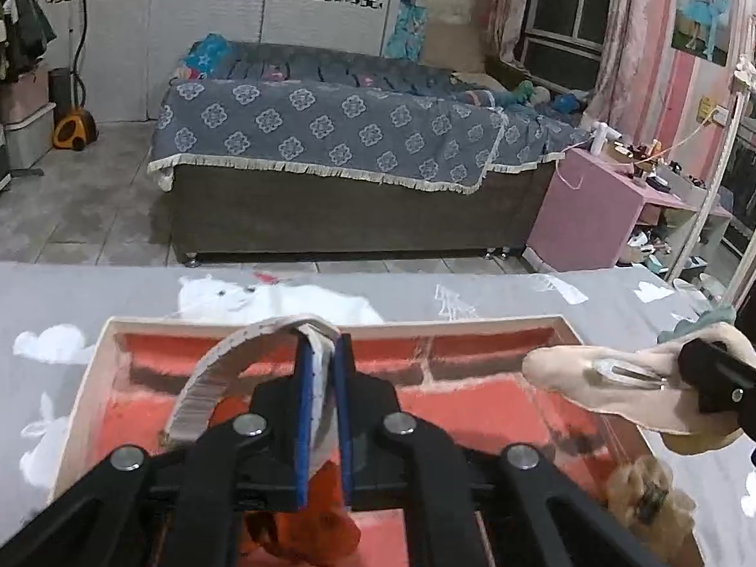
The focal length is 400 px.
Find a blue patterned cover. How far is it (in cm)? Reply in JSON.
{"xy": [429, 143], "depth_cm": 141.5}
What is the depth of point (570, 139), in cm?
153.0
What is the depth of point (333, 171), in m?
1.394
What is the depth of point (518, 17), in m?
2.582
